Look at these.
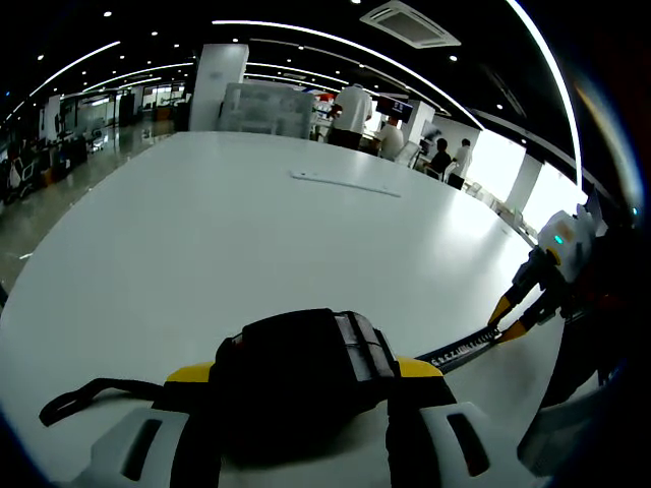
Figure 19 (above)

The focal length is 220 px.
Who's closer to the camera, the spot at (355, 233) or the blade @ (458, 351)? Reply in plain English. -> Of the spot at (355, 233) and the blade @ (458, 351), nearest the camera position is the blade @ (458, 351).
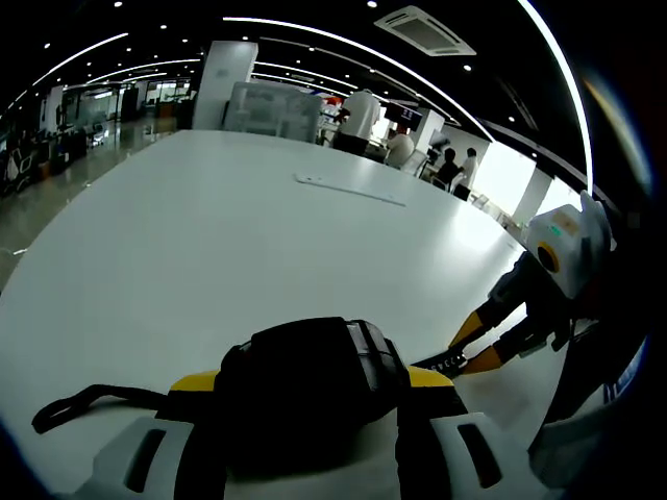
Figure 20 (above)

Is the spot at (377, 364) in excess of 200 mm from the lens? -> No.
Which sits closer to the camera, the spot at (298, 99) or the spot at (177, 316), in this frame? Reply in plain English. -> Out of the spot at (298, 99) and the spot at (177, 316), closest to the camera is the spot at (177, 316).
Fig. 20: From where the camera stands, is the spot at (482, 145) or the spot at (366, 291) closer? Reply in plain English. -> Between the spot at (482, 145) and the spot at (366, 291), the one that comes first in depth is the spot at (366, 291).
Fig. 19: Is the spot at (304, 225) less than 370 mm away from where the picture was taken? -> Yes.
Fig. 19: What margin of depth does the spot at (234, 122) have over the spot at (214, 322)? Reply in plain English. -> Depth-wise, the spot at (234, 122) exceeds the spot at (214, 322) by 867 mm.
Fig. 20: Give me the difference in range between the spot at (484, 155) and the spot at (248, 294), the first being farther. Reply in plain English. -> How much farther the spot at (484, 155) is than the spot at (248, 294) from the camera: 4411 mm.
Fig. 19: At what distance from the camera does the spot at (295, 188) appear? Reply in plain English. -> The distance from the camera to the spot at (295, 188) is 349 mm.
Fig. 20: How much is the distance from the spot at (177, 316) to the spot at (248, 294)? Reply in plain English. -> The distance of the spot at (177, 316) from the spot at (248, 294) is about 68 mm.
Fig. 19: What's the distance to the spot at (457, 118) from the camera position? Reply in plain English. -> From the lens, the spot at (457, 118) is about 4647 mm away.
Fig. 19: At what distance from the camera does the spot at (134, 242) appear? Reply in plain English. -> Relative to the camera, the spot at (134, 242) sits at a depth of 180 mm.
